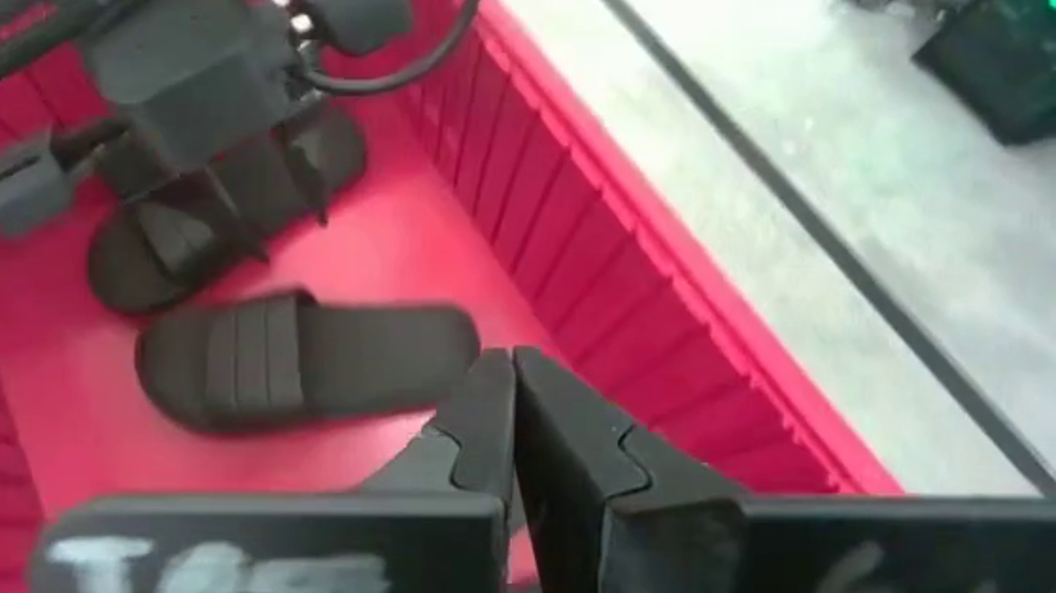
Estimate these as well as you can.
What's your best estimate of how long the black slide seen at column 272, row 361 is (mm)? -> 251 millimeters
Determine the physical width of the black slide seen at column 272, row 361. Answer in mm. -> 92 millimeters
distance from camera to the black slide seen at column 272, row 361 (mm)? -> 426 millimeters
